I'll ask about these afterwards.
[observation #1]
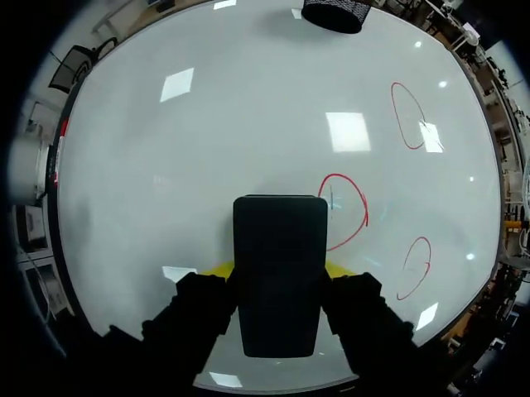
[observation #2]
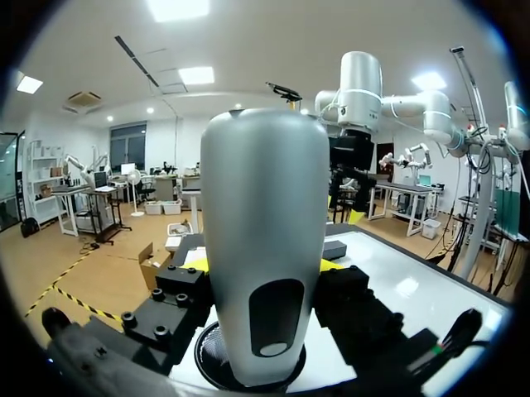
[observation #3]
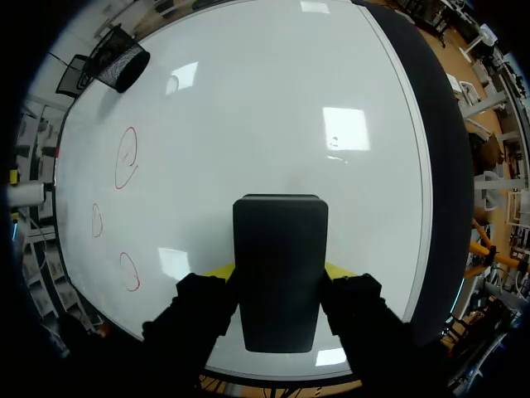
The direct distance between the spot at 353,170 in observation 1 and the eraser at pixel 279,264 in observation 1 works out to 3.4 inches.
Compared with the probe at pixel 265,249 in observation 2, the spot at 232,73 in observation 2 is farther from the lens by 96.9 inches.
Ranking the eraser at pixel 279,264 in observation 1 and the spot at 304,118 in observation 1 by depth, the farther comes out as the spot at 304,118 in observation 1.
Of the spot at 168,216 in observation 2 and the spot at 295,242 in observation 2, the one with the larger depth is the spot at 168,216 in observation 2.
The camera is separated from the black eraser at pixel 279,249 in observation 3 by 3.3 inches.
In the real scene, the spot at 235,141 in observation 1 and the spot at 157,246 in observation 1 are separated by 4.1 inches, point to point.
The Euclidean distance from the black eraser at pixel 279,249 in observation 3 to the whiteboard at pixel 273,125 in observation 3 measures 4.0 inches.
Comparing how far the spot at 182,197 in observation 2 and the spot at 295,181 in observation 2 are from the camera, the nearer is the spot at 295,181 in observation 2.
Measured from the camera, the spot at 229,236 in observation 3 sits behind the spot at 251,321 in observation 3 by 2.3 inches.
